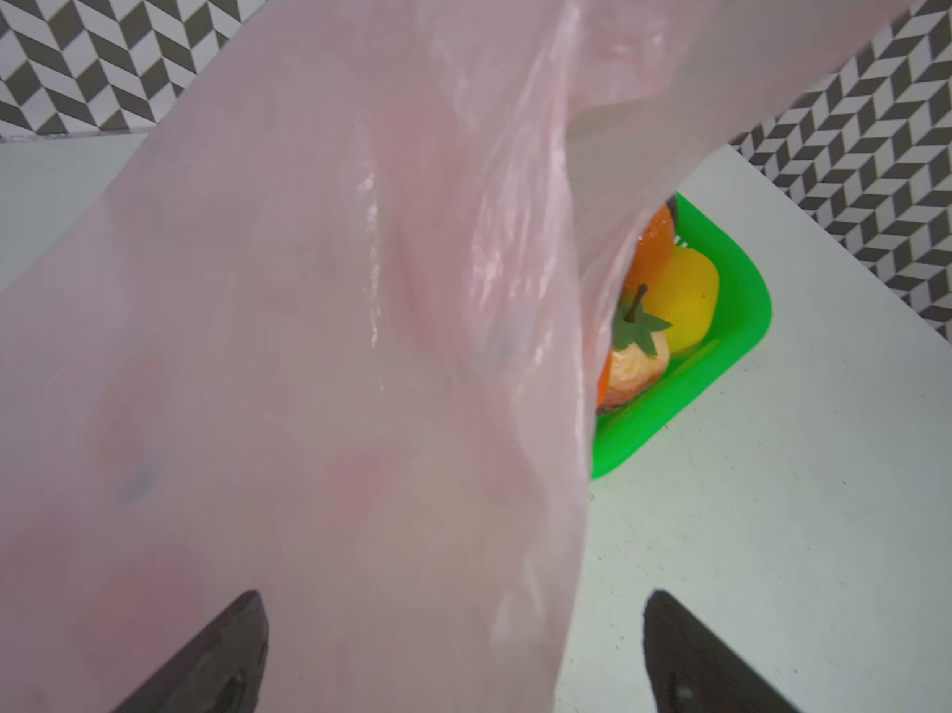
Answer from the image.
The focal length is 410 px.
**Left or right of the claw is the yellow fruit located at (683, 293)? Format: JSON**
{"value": "right"}

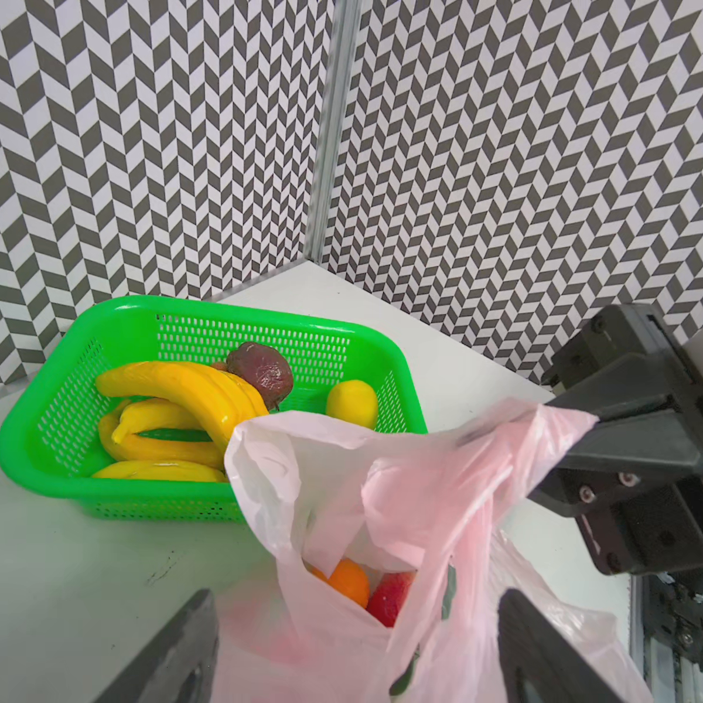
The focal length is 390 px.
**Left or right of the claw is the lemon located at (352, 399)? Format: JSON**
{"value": "right"}

